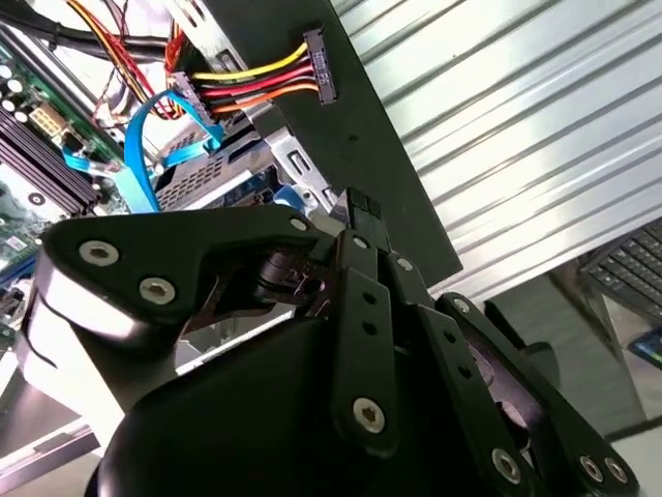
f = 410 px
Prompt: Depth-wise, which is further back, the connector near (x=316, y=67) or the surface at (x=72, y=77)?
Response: The surface at (x=72, y=77)

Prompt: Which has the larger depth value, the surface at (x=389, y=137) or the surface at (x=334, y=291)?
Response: The surface at (x=389, y=137)

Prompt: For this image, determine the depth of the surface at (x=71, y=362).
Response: 70 millimetres

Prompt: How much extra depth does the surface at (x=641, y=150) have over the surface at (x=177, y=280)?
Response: 333 millimetres

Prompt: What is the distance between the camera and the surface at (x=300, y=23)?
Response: 141 millimetres

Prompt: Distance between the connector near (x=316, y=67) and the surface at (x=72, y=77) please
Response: 243 millimetres

